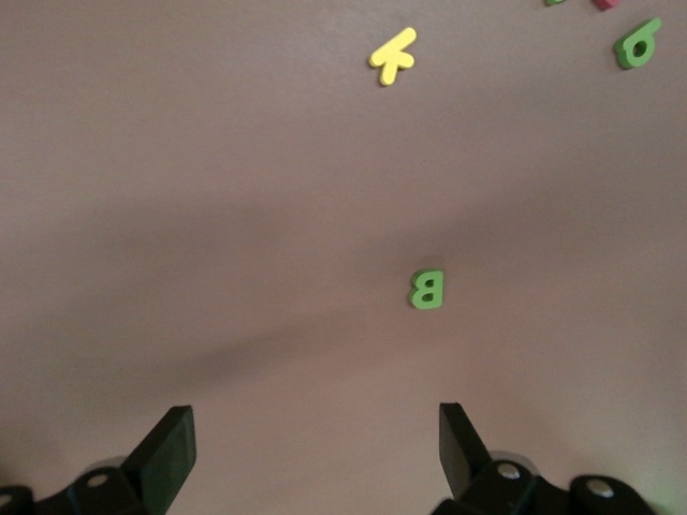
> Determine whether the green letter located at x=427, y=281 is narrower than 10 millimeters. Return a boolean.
False
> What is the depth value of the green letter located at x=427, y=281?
327 millimeters.
